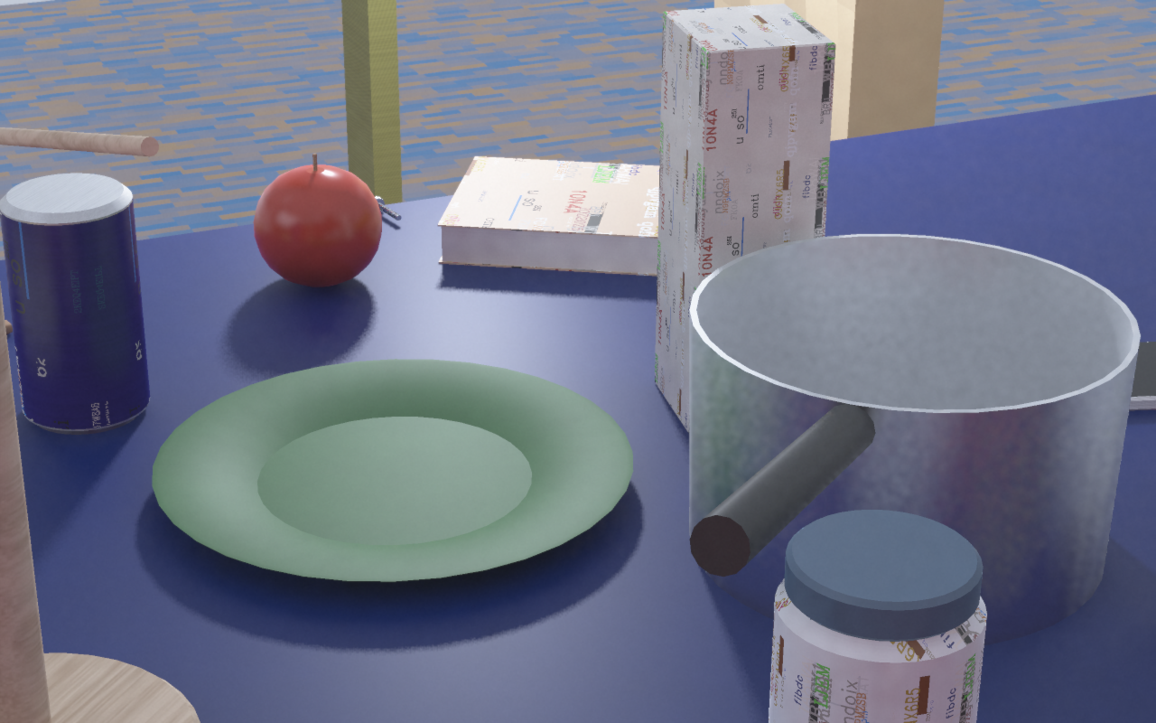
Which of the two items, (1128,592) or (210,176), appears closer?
(1128,592)

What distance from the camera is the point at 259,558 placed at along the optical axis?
3.146 ft

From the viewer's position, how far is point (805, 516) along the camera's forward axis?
0.907 metres

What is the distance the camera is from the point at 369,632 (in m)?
0.929

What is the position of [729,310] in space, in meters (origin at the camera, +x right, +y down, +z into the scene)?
(0.072, -0.024, 1.019)

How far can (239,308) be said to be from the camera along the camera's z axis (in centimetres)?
125.0

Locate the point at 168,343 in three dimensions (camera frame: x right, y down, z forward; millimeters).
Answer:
(-231, -10, 1204)

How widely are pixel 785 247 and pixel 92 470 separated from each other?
0.361 m

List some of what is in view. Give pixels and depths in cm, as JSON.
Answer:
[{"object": "pot", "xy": [912, 461], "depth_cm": 87.9}, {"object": "box", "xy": [734, 155], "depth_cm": 103.5}]

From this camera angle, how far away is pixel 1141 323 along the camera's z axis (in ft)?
4.063

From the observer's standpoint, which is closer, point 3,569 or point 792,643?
point 792,643

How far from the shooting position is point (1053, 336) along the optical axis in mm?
1024

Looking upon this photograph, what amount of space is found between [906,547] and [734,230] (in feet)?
1.175

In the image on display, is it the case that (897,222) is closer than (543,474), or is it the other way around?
(543,474)

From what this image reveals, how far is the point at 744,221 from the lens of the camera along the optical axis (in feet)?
3.447

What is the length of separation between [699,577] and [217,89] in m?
3.922

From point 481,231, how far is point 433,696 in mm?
473

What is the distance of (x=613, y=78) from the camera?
483.1 cm
